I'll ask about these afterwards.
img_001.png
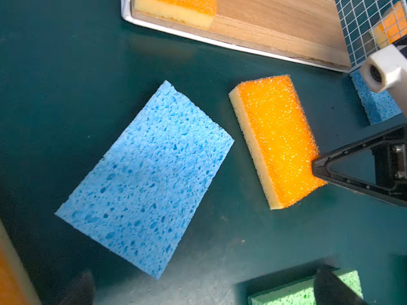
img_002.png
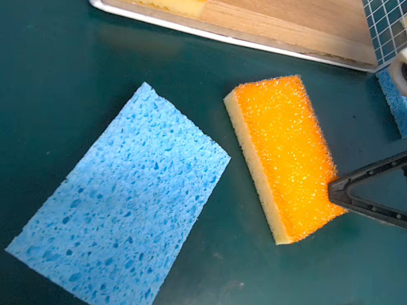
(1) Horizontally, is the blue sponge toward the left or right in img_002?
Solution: left
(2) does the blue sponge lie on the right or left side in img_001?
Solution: left
